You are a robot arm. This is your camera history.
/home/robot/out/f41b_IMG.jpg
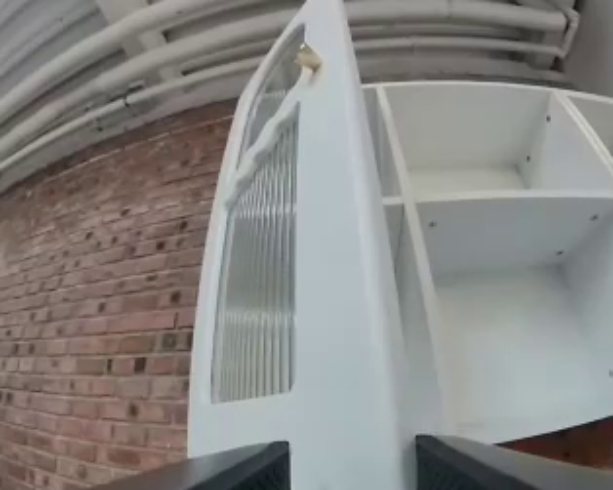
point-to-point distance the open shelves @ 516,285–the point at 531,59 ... 128.8 cm
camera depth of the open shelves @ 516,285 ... 52.6 cm
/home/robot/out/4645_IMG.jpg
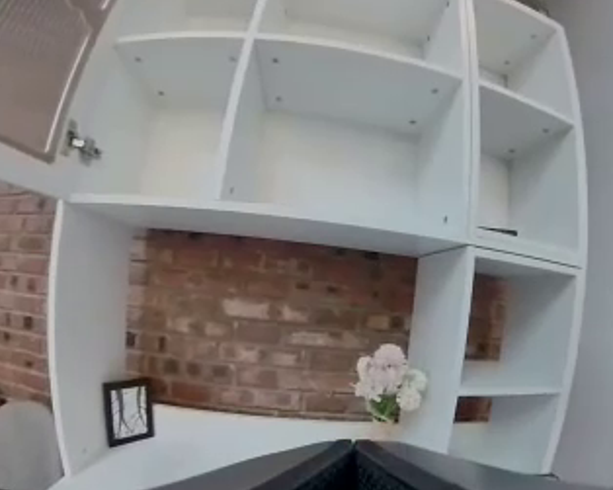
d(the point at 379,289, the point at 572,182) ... 52.5 cm
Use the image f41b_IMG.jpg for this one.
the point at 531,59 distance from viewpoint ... 107.3 cm
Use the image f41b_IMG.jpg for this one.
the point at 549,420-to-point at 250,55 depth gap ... 102.4 cm
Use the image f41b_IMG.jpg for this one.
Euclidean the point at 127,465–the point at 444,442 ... 83.3 cm
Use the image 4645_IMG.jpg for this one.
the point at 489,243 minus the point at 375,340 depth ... -27.5 cm
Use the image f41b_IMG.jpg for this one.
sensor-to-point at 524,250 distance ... 48.8 cm
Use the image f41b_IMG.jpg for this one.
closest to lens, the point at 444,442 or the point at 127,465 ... The point at 444,442
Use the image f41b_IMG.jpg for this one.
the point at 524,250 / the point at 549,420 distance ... 37.0 cm
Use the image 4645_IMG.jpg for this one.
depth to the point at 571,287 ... 44.5 cm
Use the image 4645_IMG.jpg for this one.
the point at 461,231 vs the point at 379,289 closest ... The point at 461,231
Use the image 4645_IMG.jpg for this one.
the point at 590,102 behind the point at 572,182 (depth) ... 21.9 cm
